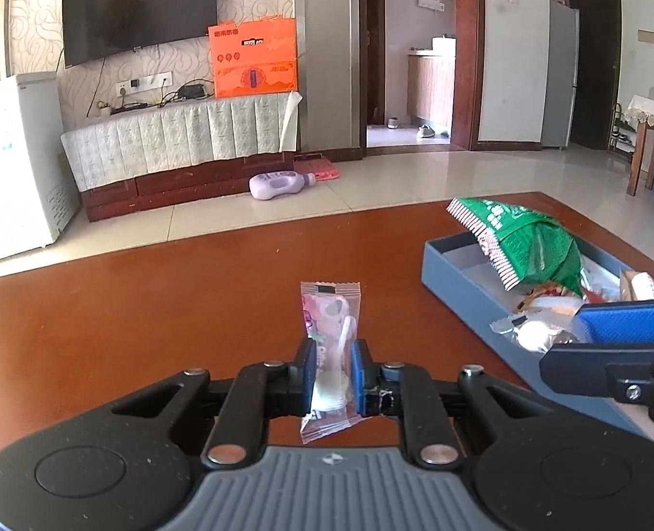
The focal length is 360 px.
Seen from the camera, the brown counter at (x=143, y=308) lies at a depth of 0.31 m.
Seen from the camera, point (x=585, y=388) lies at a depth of 0.09 m.
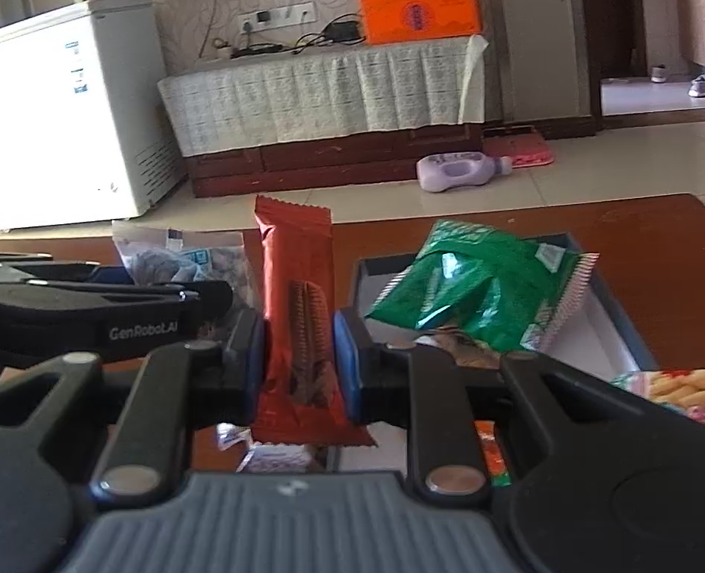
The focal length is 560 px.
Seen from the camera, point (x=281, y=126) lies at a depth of 2.03 m.
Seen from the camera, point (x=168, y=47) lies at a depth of 2.33 m.
